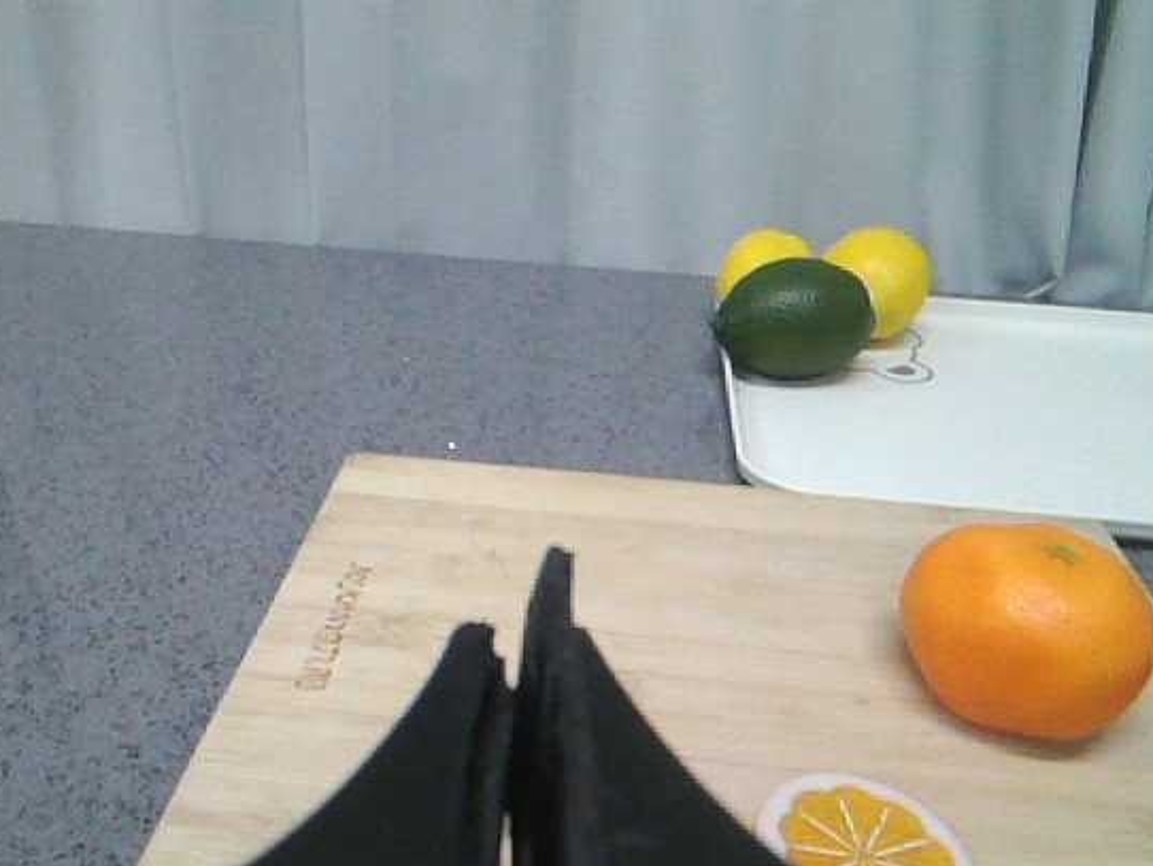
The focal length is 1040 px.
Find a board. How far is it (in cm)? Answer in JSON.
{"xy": [490, 598], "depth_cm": 38.5}
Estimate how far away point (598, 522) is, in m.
0.432
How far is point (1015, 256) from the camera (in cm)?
72.4
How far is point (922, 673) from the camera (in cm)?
36.2
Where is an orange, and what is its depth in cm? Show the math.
Pixel: (1030, 626)
Edges: (1029, 522), (1029, 737)
Size in pixels = 737 − 522 = 215 px
Physical size ≈ 6.8 cm
Depth = focal length × physical size ÷ size in pixels = 1040 × 6.8 ÷ 215 = 32.9 cm
